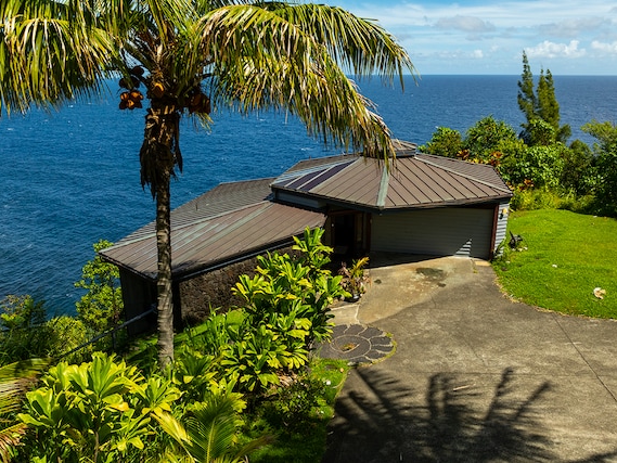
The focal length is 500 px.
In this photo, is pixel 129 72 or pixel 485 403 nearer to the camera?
pixel 129 72

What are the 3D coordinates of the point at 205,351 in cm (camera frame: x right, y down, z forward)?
(-202, 236, 989)

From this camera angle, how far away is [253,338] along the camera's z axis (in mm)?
9595

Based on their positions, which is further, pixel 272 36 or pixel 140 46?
pixel 140 46

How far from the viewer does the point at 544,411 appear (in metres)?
9.66

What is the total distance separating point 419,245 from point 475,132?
1474 centimetres

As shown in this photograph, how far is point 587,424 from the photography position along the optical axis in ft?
30.4

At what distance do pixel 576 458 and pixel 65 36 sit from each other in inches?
391

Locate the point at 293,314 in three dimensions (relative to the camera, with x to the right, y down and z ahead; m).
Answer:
(-0.30, 1.66, 10.06)

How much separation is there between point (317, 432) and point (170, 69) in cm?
687

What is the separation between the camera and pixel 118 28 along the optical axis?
24.0 ft

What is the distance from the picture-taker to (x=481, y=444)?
29.0 feet

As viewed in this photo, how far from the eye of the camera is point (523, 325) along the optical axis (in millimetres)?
13299

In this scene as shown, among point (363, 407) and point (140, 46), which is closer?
point (140, 46)

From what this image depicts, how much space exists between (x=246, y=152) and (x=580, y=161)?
5116 centimetres

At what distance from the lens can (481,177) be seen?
19.2 m

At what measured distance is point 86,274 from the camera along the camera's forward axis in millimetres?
21385

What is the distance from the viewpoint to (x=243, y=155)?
71.9 meters

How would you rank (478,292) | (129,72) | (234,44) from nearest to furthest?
(234,44) < (129,72) < (478,292)

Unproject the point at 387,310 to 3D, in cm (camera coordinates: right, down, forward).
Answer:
(228, 228, 1452)

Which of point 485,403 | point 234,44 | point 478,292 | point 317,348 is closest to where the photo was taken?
point 234,44

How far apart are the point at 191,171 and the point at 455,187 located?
49.2 metres

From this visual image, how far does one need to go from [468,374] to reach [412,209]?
6389 millimetres
